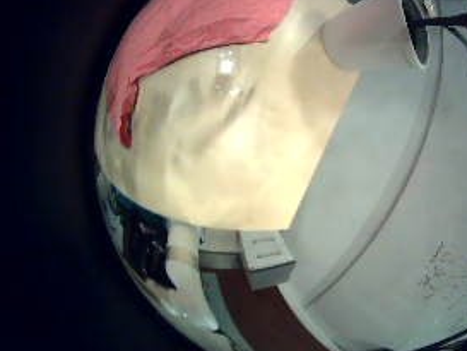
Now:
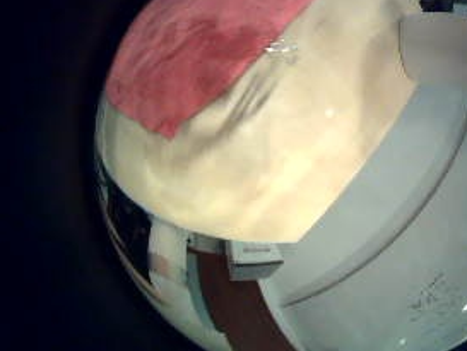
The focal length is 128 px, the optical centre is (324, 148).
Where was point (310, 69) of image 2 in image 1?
[253, 93]
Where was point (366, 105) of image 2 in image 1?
[306, 103]
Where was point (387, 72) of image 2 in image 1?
[318, 73]
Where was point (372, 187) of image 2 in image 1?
[358, 172]
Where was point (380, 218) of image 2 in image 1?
[371, 199]
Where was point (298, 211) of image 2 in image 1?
[278, 196]
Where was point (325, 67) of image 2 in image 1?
[263, 88]
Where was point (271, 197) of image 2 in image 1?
[252, 186]
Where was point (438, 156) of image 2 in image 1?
[413, 130]
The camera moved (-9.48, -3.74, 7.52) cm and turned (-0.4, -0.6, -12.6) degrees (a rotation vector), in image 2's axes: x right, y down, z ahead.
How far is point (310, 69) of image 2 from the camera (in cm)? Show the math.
Match in image 1: (253, 93)
Lens distortion: too large to triangulate
Estimated depth ≈ 14.9 cm
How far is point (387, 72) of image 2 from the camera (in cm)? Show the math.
Match in image 1: (318, 73)
Lens distortion: too large to triangulate
Estimated depth ≈ 21.5 cm
